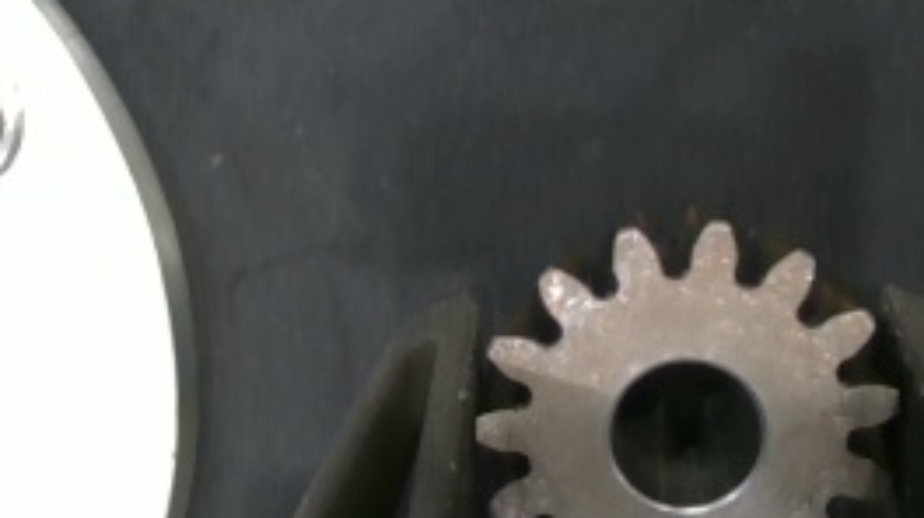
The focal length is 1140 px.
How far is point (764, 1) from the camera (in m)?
0.12
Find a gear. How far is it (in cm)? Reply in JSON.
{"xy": [680, 323], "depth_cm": 11.4}
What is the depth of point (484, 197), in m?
0.13
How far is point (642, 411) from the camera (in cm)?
12.7
